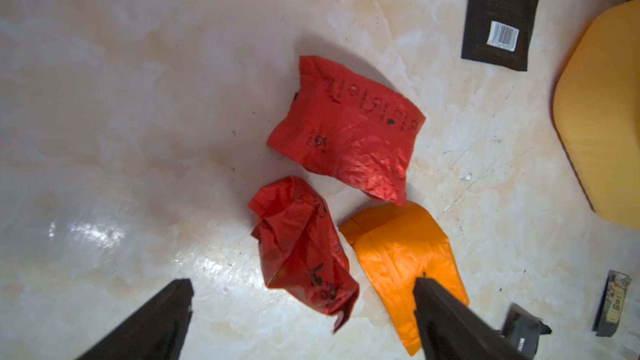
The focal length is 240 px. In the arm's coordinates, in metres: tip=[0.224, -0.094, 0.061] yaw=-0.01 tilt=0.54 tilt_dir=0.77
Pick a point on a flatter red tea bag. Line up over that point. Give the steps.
Flatter red tea bag: at (347, 133)
Going straight down, the gripper lands at: (291, 277)
Offset right in the image ≈ 0.036 m
Offset up in the image ≈ 0.058 m
Image right, in the arm's axes = (cos(yaw), sin(yaw)) = (cos(-0.01), sin(-0.01)) = (1.000, -0.010)
Image up, in the arm's axes = (-sin(yaw), cos(yaw)) = (0.010, 1.000)
Move = offset right × image right + offset up × image up = 0.036 × (1.000, -0.010) + 0.058 × (0.010, 1.000) = (0.037, 0.058) m
Goal = tip + move = (0.224, -0.094) + (0.037, 0.058) = (0.261, -0.036) m
Distance to move = √(0.037² + 0.058²) = 0.069 m
Lined up to begin with (within 0.02 m)? 0.069 ≥ 0.02, so no
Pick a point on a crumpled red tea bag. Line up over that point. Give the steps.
Crumpled red tea bag: at (300, 248)
Going straight down, the gripper lands at: (291, 277)
Offset right in the image ≈ 0.005 m
Offset up in the image ≈ 0.011 m
Image right, in the arm's axes = (cos(yaw), sin(yaw)) = (cos(-0.01), sin(-0.01)) = (1.000, -0.010)
Image up, in the arm's axes = (-sin(yaw), cos(yaw)) = (0.010, 1.000)
Move = offset right × image right + offset up × image up = 0.005 × (1.000, -0.010) + 0.011 × (0.010, 1.000) = (0.005, 0.011) m
Goal = tip + move = (0.224, -0.094) + (0.005, 0.011) = (0.229, -0.083) m
Distance to move = √(0.005² + 0.011²) = 0.012 m
Lined up to begin with (within 0.02 m)? 0.012 < 0.02, so yes
